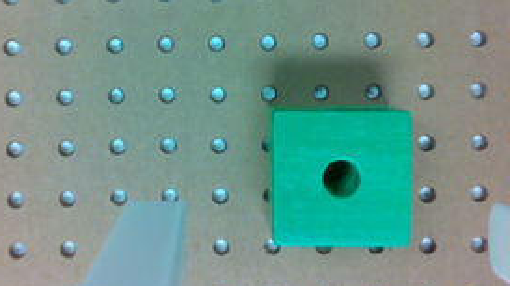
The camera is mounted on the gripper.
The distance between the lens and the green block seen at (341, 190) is 0.252 m.
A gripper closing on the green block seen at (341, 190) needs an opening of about 0.058 m.
